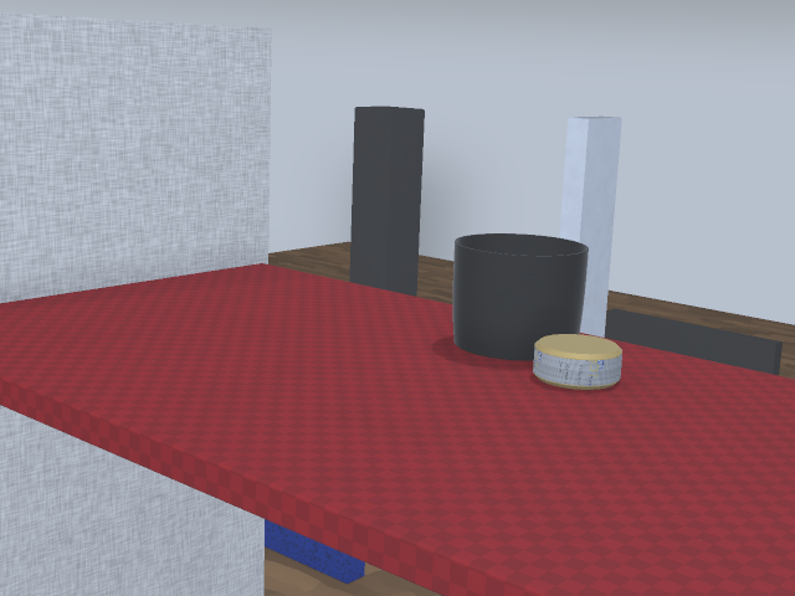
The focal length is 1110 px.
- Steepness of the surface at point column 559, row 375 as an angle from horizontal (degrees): 90 deg
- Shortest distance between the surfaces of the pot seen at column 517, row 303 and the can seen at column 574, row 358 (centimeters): 2.0 cm
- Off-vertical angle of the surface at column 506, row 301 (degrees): 1 deg
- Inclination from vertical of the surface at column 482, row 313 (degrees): 3 deg
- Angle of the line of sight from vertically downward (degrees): 78 deg
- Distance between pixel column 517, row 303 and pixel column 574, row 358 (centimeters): 10.9 cm
